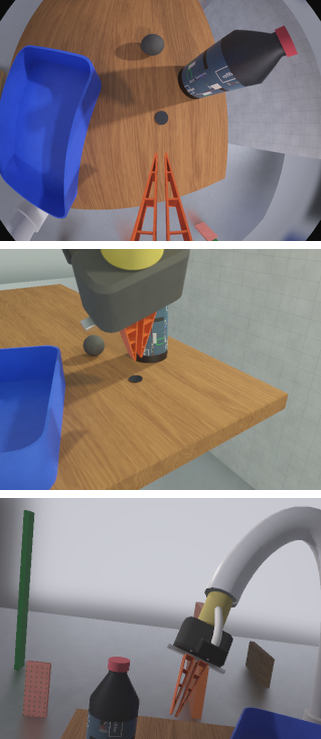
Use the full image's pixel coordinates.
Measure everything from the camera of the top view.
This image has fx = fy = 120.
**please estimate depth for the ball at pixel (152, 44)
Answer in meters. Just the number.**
0.155

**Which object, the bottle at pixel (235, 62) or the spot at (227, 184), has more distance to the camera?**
spot at (227, 184)

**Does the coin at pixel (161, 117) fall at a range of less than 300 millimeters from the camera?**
Yes

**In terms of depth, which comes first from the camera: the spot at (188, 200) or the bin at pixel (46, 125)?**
bin at pixel (46, 125)

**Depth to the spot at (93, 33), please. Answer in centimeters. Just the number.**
15.4

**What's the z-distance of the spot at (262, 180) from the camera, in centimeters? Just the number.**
153.3

